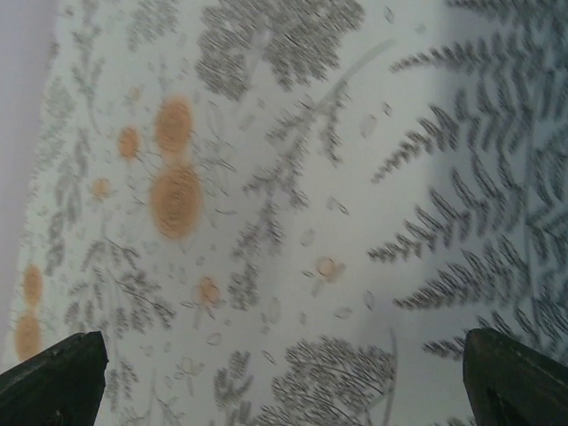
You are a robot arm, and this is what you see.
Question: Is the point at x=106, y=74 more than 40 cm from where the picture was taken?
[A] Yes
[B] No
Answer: [B] No

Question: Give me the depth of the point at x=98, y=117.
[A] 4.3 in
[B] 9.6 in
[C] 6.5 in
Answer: [B] 9.6 in

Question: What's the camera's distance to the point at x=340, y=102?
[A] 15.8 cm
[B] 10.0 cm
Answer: [A] 15.8 cm

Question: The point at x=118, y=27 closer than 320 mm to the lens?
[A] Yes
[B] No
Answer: [A] Yes

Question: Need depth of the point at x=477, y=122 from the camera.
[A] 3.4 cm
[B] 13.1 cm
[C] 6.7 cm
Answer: [B] 13.1 cm

